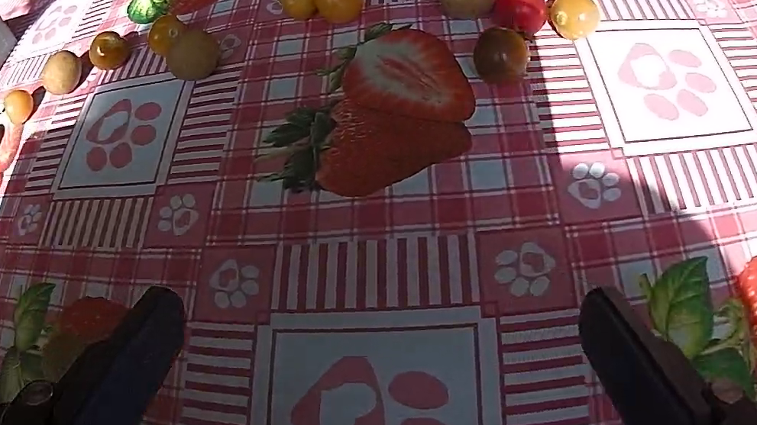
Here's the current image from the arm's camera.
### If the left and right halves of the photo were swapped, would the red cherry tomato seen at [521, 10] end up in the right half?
No

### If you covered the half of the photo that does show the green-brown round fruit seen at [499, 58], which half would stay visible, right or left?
Left

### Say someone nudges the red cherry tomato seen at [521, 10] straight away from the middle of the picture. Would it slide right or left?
Right

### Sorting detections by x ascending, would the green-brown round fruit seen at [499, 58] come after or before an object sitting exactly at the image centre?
After

